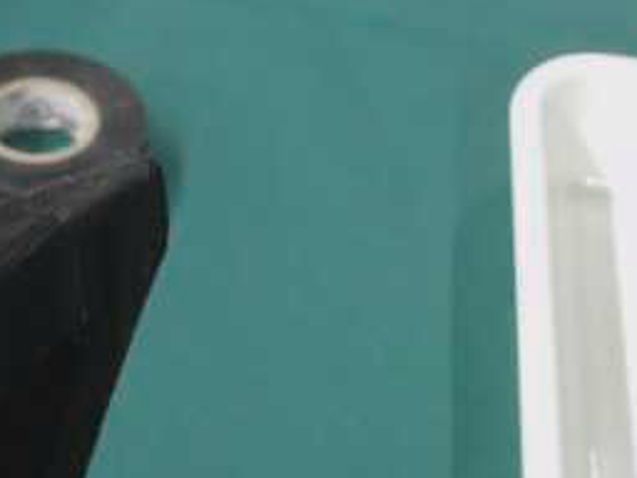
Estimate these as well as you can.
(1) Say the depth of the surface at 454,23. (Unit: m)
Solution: It's 0.566 m away.
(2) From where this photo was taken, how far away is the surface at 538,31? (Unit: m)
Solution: Close to 0.569 m.
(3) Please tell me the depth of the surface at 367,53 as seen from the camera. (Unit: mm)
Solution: The depth is 551 mm.
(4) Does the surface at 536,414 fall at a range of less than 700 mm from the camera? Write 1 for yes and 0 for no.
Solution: 1
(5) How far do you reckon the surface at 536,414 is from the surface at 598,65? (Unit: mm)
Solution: About 141 mm apart.
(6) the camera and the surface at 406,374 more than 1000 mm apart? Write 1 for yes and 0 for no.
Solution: 0
